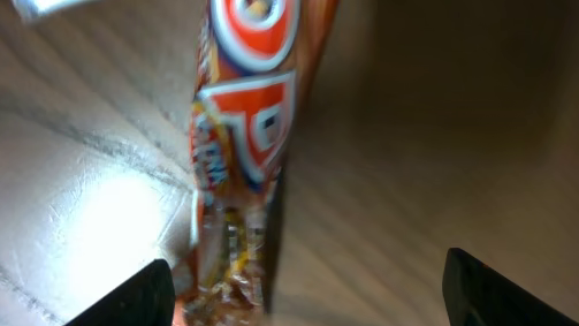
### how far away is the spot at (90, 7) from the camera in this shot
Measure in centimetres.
11.6 cm

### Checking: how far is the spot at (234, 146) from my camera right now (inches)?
4.0 in

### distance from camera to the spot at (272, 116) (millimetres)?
103 mm

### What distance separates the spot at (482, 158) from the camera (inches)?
5.7 in

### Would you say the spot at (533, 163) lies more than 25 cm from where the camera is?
No

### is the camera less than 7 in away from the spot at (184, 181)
Yes

